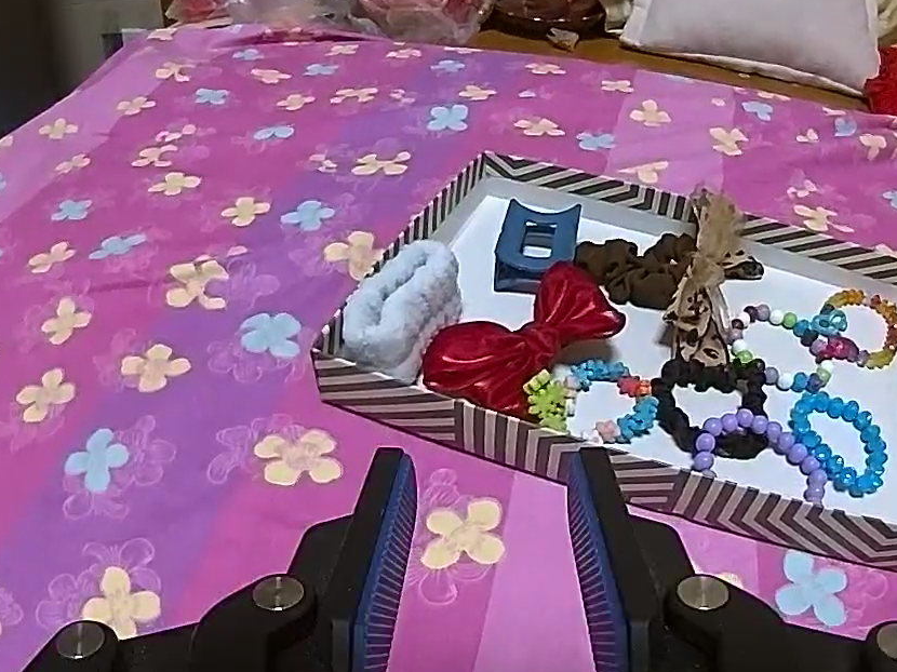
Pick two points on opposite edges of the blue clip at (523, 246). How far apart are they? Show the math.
True span ≈ 4.7 cm
Opposite edges: (496, 244), (574, 251)
Span in pixels = √((574 − 496)² + (251 − 244)²) = 78 px
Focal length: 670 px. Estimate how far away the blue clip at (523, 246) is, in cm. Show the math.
Depth = focal length × true span ÷ span in pixels = 670 × 4.7 ÷ 78 = 40.4 cm
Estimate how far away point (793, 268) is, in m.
0.432
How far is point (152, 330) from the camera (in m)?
0.373
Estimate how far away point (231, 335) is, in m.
0.372
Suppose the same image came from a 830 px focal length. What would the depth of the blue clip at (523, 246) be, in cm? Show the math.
Depth = focal length × true span ÷ span in pixels = 830 × 4.7 ÷ 78 = 50.0 cm
